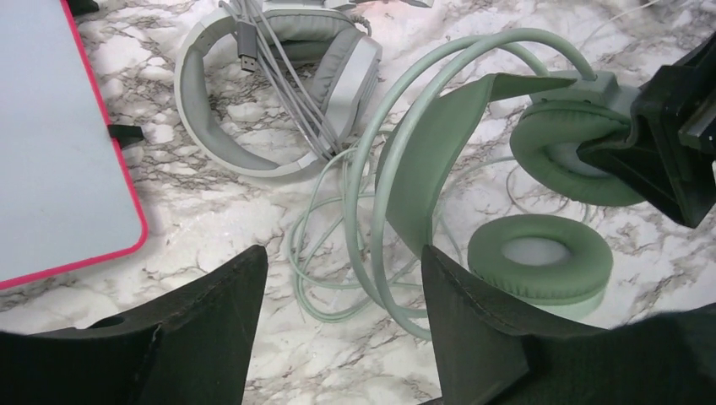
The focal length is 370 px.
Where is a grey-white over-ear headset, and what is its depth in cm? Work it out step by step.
Position in the image: (309, 34)
Endpoints: (175, 82), (369, 97)
Span in the image = sqrt((369 - 175)^2 + (97 - 82)^2) = 195 px
Real span: about 18.8 cm
Depth = focal length * real span / span in the image = 370 * 18.8 / 195 = 35.7 cm
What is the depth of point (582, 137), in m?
0.22
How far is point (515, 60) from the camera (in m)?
0.47
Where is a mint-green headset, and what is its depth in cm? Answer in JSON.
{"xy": [577, 111], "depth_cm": 21.3}
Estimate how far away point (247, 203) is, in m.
0.40
